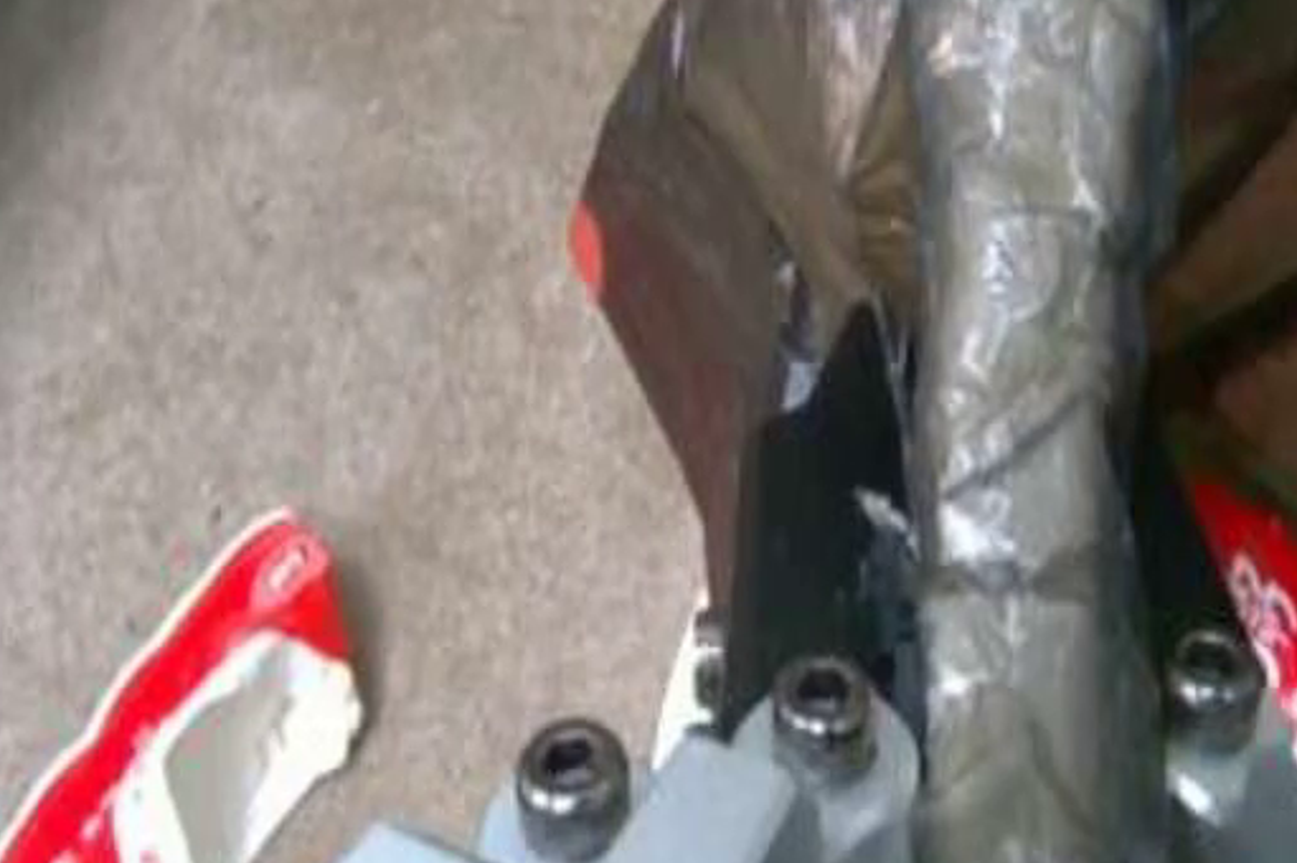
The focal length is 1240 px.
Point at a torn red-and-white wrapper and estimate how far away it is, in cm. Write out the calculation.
Pixel: (232, 709)
Endpoints: (109, 686), (280, 822)
Size in the image = √((280 − 109)² + (822 − 686)²) = 218 px
Actual size ≈ 8.7 cm
Distance = focal length × actual size ÷ size in the image = 1240 × 8.7 ÷ 218 = 49.5 cm
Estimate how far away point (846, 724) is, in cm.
9.3
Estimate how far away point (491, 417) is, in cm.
62.1
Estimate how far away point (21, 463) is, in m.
0.617
